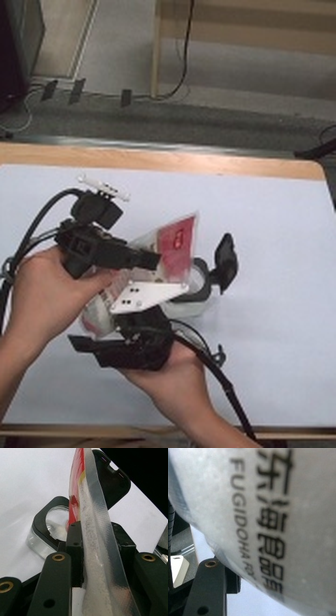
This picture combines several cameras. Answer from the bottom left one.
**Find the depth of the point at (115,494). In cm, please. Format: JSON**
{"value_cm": 20.7}

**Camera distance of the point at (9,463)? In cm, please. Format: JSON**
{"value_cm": 30.6}

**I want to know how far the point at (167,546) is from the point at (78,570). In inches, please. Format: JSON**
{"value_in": 61.2}

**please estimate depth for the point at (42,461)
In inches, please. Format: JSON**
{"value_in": 13.6}

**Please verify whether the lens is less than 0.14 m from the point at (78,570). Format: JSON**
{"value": true}

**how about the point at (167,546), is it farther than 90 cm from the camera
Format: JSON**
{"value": true}

